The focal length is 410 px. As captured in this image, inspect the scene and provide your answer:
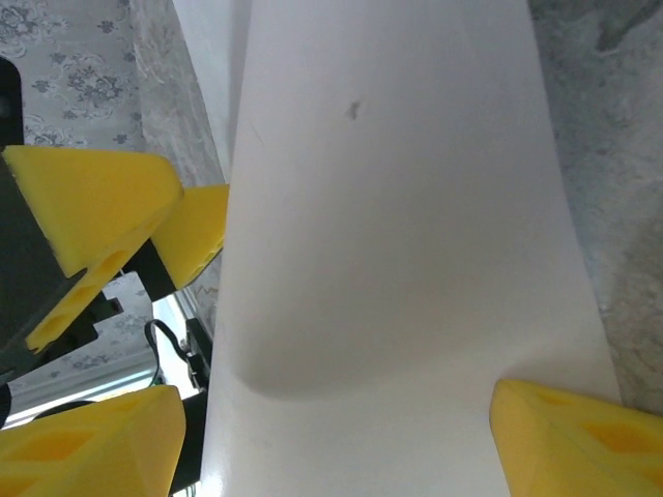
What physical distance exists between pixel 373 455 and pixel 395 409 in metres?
0.019

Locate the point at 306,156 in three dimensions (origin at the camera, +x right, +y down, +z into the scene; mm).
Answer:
(-8, -26, 116)

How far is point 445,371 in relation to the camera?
10.1 cm

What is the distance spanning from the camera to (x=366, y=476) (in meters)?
0.122

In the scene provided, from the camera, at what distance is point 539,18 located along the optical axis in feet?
0.248

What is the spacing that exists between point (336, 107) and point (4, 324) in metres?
0.099

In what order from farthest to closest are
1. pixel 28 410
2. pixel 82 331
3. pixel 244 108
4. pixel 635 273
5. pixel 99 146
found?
pixel 28 410
pixel 99 146
pixel 82 331
pixel 244 108
pixel 635 273

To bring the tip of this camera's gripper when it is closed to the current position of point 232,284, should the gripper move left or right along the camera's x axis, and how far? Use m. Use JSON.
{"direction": "left", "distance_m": 0.035}

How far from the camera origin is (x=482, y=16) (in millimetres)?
84

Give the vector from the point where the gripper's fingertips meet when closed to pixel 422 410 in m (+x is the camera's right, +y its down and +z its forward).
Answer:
(0.023, 0.008, 0.014)

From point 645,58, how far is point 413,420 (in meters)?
0.094

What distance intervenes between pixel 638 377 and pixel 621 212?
3.1 centimetres

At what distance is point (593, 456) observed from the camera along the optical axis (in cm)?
6.0

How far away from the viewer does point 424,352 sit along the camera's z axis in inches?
4.05

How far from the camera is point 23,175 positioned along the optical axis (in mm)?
97

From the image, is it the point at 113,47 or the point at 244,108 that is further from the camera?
the point at 113,47

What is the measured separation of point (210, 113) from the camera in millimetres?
234

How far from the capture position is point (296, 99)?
0.382 feet

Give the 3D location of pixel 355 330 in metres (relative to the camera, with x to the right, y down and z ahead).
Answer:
(0.006, 0.023, 0.112)

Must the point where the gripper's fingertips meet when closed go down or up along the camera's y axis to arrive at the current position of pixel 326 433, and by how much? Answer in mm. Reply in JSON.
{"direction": "down", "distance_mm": 21}

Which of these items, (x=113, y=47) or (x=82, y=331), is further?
(x=113, y=47)

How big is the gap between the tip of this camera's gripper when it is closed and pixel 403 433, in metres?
0.031

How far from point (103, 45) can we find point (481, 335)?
0.467 metres

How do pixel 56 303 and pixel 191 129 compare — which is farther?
pixel 191 129

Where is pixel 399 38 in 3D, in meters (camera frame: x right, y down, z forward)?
(0.016, -0.050, 0.096)

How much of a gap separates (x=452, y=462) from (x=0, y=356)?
0.387 feet

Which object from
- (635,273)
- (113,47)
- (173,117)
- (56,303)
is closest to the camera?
(635,273)
